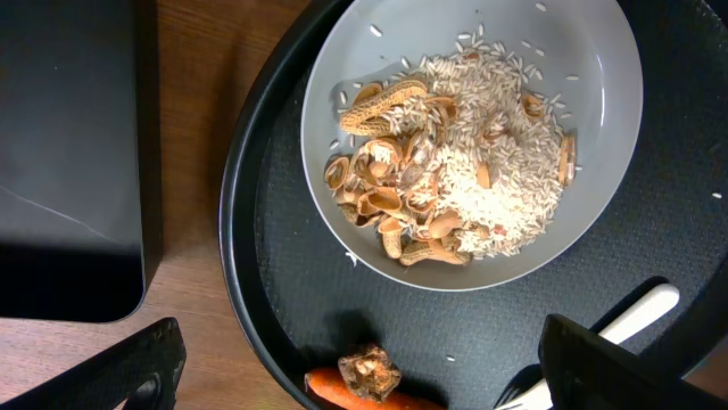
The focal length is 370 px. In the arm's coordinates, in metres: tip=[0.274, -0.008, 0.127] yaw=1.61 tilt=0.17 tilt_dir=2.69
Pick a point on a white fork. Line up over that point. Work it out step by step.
White fork: pixel (655, 303)
Going straight down, the gripper lands at: (346, 199)
Error right in the image ≈ 0.226 m
Error up in the image ≈ -0.087 m
Image right, in the arm's axes = (cos(yaw), sin(yaw)) = (cos(1.61), sin(1.61)) = (-0.039, 0.999)
Image up, in the arm's axes = (-sin(yaw), cos(yaw)) = (-0.999, -0.039)
Move = error right * image right + error up * image up = 0.226 * (-0.039, 0.999) + (-0.087) * (-0.999, -0.039) = (0.078, 0.229) m
Target = tip + move = (0.274, -0.008) + (0.078, 0.229) = (0.352, 0.221) m
Distance to move = sqrt(0.078^2 + 0.229^2) = 0.242 m
Lined up before the move (within 0.02 m)? 0.242 >= 0.02, so no
